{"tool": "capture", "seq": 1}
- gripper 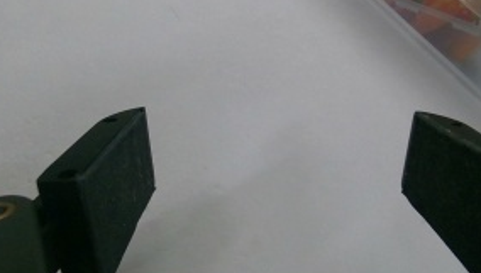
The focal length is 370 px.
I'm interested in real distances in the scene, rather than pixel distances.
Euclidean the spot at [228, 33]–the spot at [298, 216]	103 mm
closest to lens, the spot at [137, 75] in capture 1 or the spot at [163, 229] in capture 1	The spot at [163, 229] in capture 1
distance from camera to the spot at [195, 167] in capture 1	147 mm
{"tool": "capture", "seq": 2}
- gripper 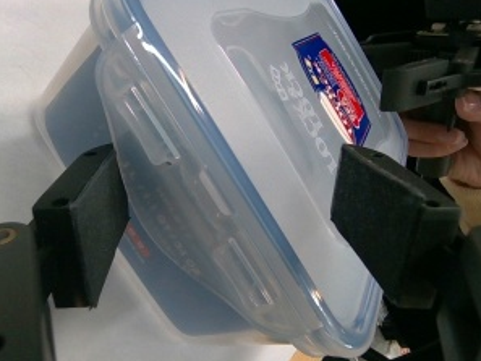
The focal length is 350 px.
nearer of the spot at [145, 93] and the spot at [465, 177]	The spot at [145, 93]
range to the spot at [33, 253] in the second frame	60 mm
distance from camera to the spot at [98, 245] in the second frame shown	77 mm
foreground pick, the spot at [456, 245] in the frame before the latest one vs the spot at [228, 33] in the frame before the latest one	The spot at [456, 245] in the frame before the latest one
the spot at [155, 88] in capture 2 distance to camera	76 mm
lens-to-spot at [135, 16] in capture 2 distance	75 mm
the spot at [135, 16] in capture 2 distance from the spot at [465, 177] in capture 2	286 mm
